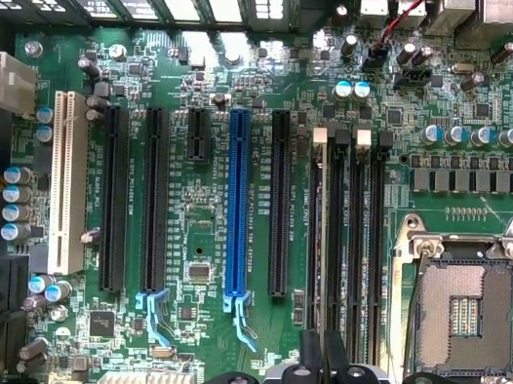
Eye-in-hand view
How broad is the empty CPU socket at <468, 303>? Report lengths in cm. 4.7 centimeters.
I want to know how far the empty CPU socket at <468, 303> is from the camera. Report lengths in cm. 19.4 centimeters.
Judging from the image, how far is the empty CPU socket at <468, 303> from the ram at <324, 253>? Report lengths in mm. 79 millimeters.
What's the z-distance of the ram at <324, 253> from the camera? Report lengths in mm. 192 millimeters.
